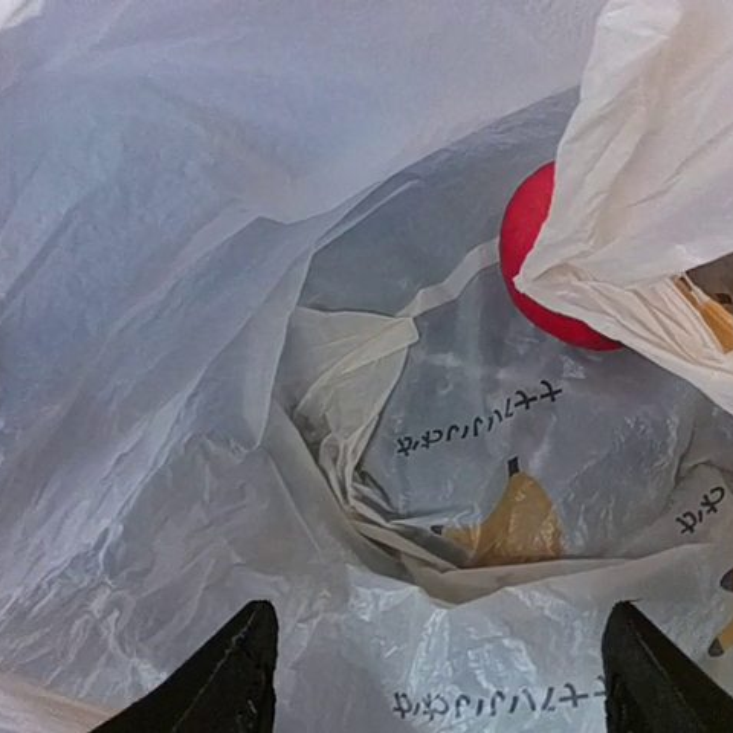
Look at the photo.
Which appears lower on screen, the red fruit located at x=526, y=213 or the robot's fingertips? the robot's fingertips
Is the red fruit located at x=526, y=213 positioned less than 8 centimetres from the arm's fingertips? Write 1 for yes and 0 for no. 0
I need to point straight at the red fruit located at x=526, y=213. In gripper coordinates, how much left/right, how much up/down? right: 3.1 centimetres, then up: 5.9 centimetres
